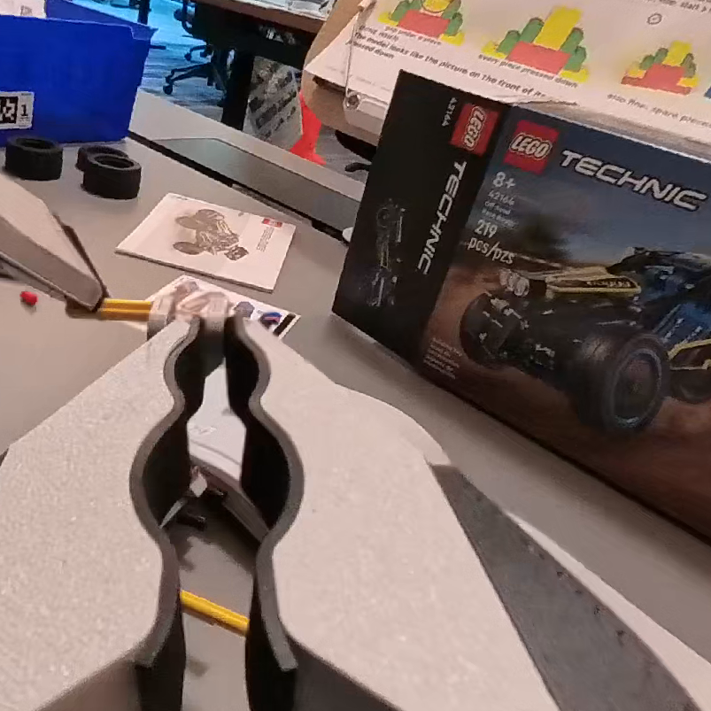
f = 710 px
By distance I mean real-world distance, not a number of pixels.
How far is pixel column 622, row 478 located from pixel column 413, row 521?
It comes to 29.0 cm.
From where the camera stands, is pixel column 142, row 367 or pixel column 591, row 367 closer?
Closer: pixel column 142, row 367
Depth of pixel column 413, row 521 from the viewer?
8.7 cm, roughly.
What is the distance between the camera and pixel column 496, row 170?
About 35.9 cm from the camera.
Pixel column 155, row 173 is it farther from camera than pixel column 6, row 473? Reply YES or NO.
YES.
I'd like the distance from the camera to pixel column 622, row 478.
35.3 cm.
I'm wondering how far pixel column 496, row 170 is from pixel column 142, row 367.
~28.1 cm
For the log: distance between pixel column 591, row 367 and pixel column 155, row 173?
~41.6 cm
